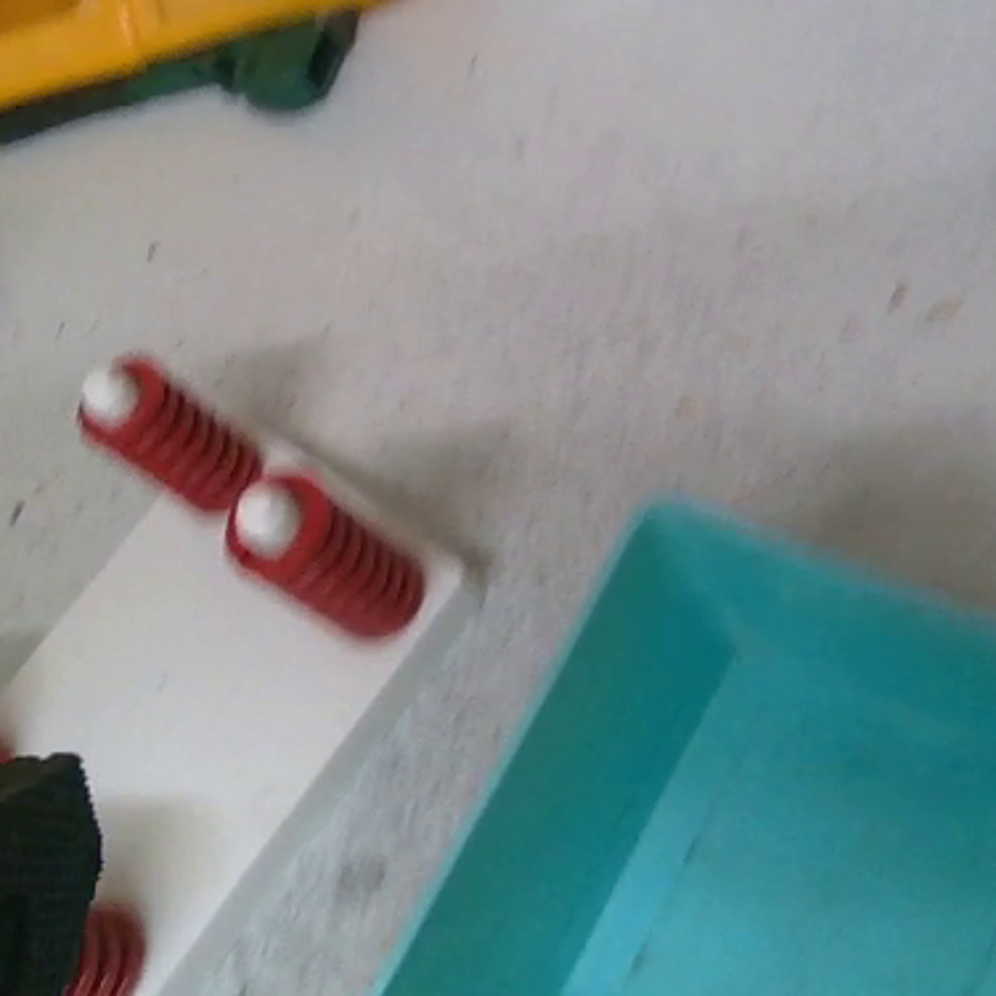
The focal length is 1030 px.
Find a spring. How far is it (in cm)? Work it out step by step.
Pixel: (329, 554)
Edges: (293, 600), (356, 518)
Size in the image = sqrt((356 - 293)**2 + (600 - 518)**2) = 103 px
True size ~ 2.6 cm
Distance = focal length * true size / size in the image = 1030 * 2.6 / 103 = 26.0 cm
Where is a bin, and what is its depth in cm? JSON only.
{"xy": [878, 594], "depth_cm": 18.6}
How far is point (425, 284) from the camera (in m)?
0.367
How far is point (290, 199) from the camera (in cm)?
41.9
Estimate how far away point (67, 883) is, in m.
0.093
